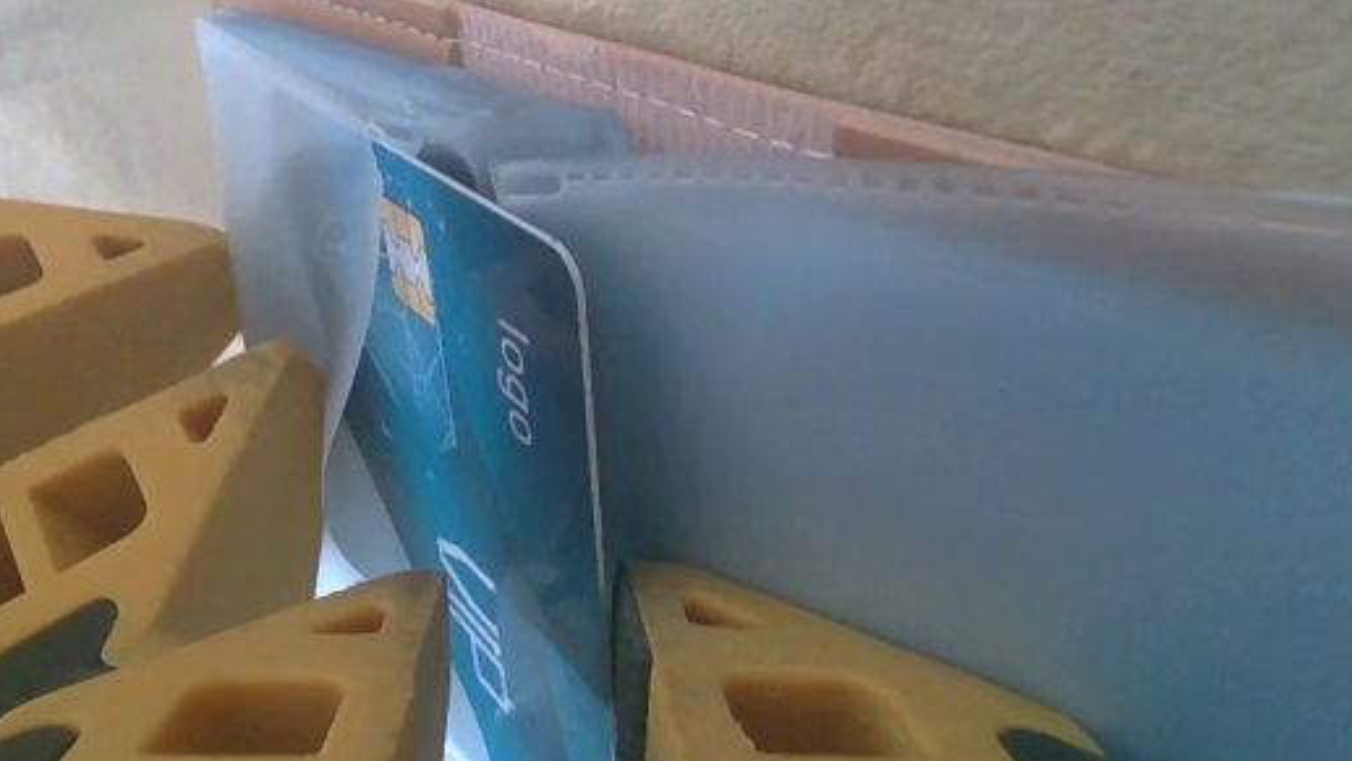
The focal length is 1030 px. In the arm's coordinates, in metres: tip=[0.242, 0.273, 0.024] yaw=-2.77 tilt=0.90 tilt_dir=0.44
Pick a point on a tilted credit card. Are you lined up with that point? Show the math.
Tilted credit card: pixel (487, 404)
Spot straight below the gripper: (552, 603)
Error right in the picture ≈ -0.008 m
Error up in the picture ≈ 0.017 m
Picture right, in the arm's axes = (cos(yaw), sin(yaw)) = (cos(-2.77), sin(-2.77)) = (-0.932, -0.363)
Picture up, in the arm's axes = (-sin(yaw), cos(yaw)) = (0.363, -0.932)
Move = error right × picture right + error up × picture up = -0.008 × (-0.932, -0.363) + 0.017 × (0.363, -0.932) = (0.014, -0.013) m
New position = tip + move = (0.242, 0.273) + (0.014, -0.013) = (0.256, 0.260) m
Distance to move = √(0.014² + (-0.013)²) = 0.019 m
Lined up (within 0.02 m)? 0.019 < 0.02, so yes
